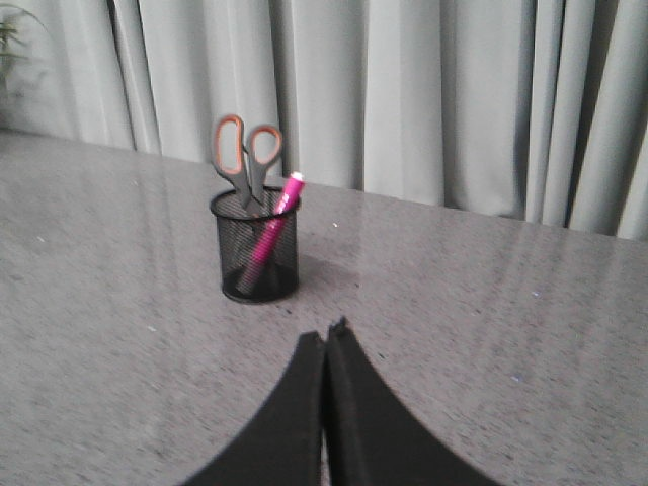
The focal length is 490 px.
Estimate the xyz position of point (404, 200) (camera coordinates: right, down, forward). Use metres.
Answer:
(0.115, -0.047, 0.745)

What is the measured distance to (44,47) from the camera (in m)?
1.013

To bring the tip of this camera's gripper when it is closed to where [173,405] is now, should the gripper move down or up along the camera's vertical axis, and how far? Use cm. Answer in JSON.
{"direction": "down", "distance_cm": 9.6}

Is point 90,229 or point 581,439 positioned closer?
point 581,439

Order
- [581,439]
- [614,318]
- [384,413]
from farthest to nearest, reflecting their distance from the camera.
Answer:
[614,318] > [581,439] > [384,413]

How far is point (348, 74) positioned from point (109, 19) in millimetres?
487

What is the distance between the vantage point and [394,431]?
0.238ft

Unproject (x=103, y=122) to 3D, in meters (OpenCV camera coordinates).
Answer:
(-0.452, -0.223, 1.008)

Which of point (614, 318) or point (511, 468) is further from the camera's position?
point (614, 318)

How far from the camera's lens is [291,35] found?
780 mm

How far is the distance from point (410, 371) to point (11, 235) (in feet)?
1.748

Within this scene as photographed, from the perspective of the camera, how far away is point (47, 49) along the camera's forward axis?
1013 millimetres

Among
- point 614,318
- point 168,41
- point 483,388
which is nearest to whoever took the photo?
point 483,388

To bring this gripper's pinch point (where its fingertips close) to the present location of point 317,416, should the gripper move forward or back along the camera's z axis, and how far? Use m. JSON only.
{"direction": "back", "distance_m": 0.039}

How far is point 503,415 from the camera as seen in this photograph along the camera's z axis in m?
0.361

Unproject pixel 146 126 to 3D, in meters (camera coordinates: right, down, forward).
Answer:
(-0.345, -0.202, 0.947)

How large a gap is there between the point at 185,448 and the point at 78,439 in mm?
75

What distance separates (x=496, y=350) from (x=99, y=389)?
0.323 meters

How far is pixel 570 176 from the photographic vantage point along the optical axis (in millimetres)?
668

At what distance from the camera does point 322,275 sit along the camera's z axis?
0.544 m

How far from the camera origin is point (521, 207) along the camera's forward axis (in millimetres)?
726

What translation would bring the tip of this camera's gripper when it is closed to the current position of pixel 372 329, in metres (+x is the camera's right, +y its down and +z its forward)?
(0.040, 0.057, 0.338)

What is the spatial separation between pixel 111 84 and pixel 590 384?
92.8 cm

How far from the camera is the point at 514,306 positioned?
48.9 cm

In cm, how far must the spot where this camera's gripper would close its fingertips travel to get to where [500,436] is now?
27.8

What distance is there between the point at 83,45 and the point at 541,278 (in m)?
0.911

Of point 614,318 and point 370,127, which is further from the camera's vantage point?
point 370,127
